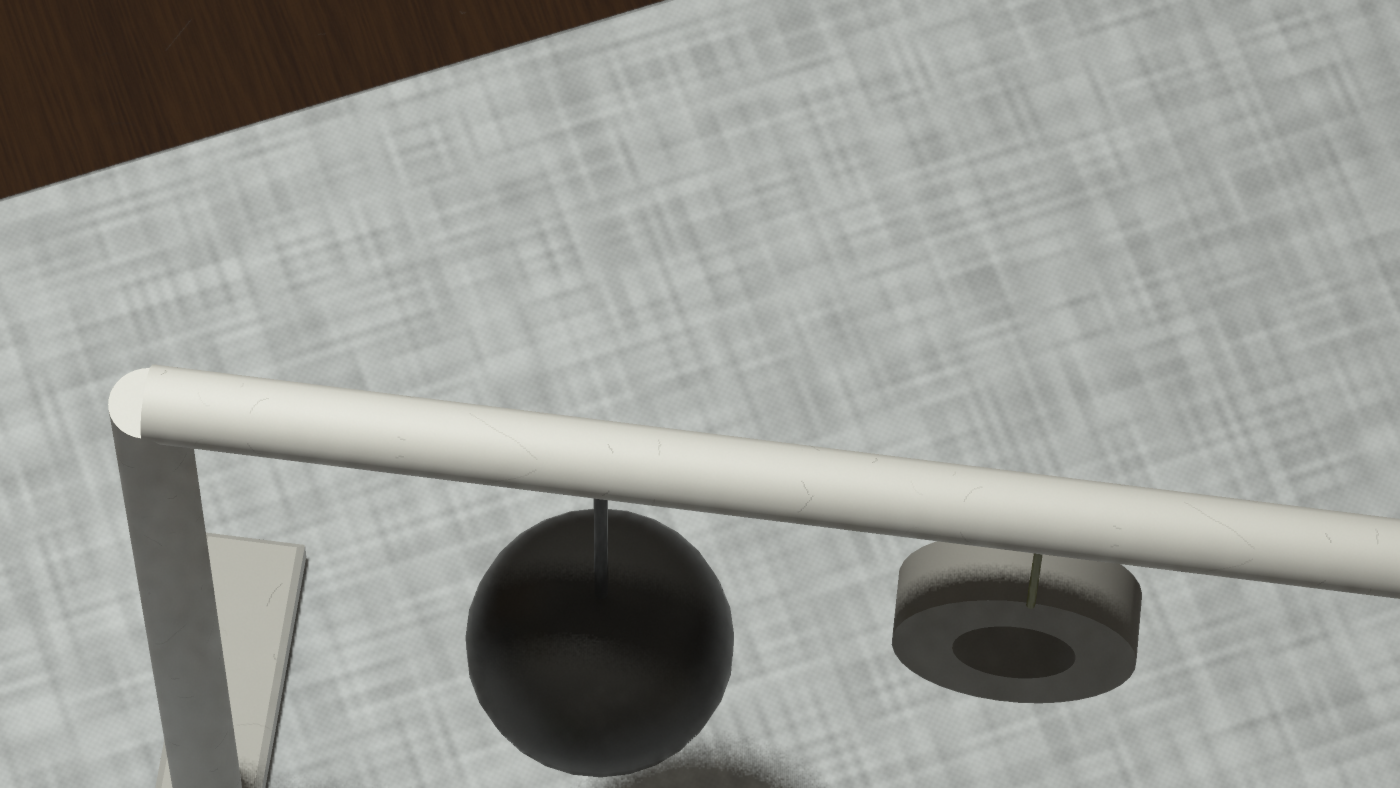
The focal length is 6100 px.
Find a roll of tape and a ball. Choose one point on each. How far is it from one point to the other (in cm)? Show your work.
Roll of tape: at (1009, 641), depth ≈ 159.2 cm
Ball: at (595, 652), depth ≈ 157.1 cm
Difference across the image ≈ 10.8 cm
Depth difference = 159.2 - 157.1 = 2.1 cm
Straight-line distance = √(difference across the image² + depth difference²) = √(10.8² + 2.1²) = 11.0 cm
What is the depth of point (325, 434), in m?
1.497
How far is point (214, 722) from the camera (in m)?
1.668
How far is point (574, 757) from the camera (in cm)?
158.7
